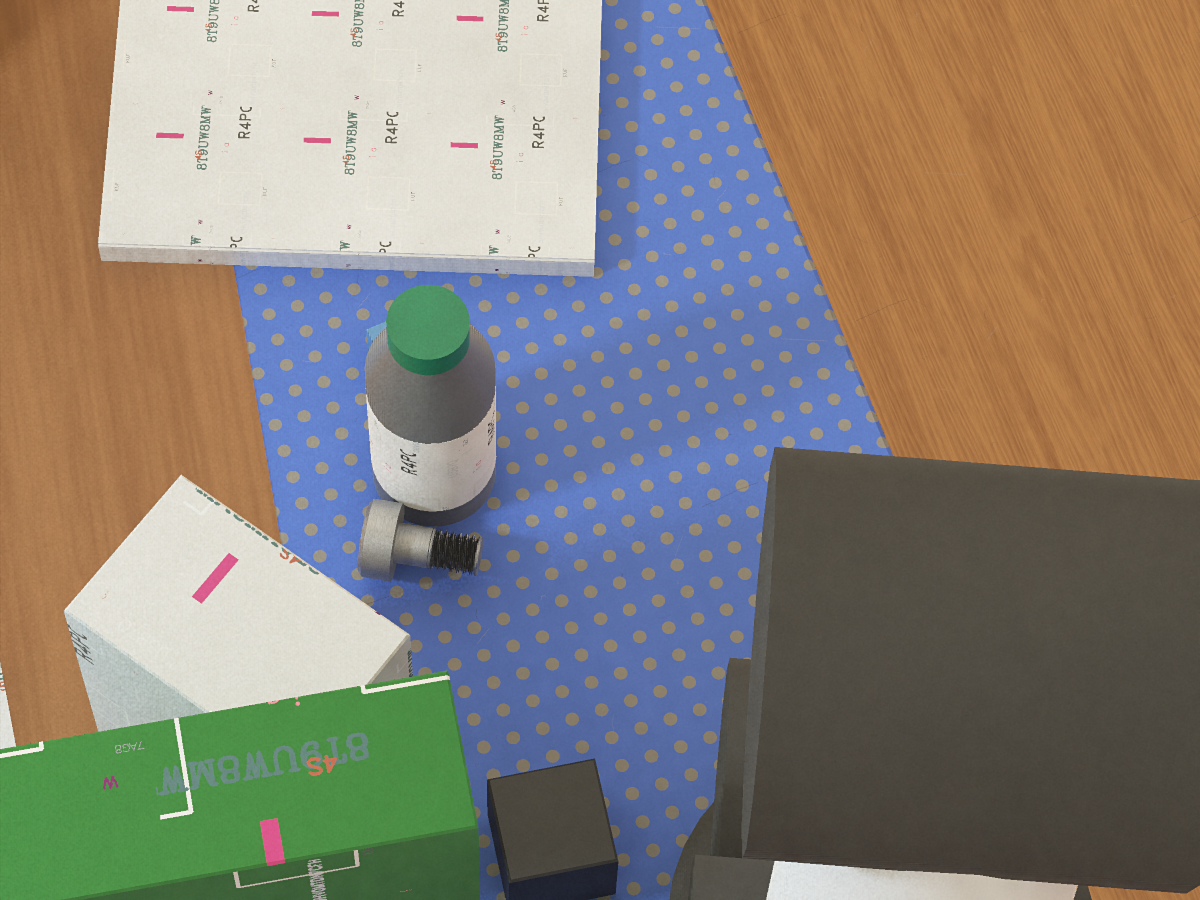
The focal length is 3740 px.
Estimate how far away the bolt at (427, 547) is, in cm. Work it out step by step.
Real size ≈ 4.6 cm
Opposite edges: (361, 536), (480, 556)
Size in pixels = √((480 − 361)² + (556 − 536)²) = 121 px
Distance from the camera = focal length × real size / size in pixels = 3740 × 4.6 / 121 = 142.2 cm
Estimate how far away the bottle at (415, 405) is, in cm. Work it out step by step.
Real size ≈ 4.7 cm
Opposite edges: (367, 405), (495, 405)
Size in pixels = 495 − 367 = 128 px
Distance from the camera = focal length × real size / size in pixels = 3740 × 4.7 / 128 = 137.3 cm
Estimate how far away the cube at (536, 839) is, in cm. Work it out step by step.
Real size ≈ 4.2 cm
Opposite edges: (495, 848), (609, 825)
Size in pixels = √((609 − 495)² + (848 − 825)²) = 116 px
Distance from the camera = focal length × real size / size in pixels = 3740 × 4.2 / 116 = 135.4 cm
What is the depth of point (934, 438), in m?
2.134
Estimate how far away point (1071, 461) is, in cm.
213.0
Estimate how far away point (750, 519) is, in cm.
145.3
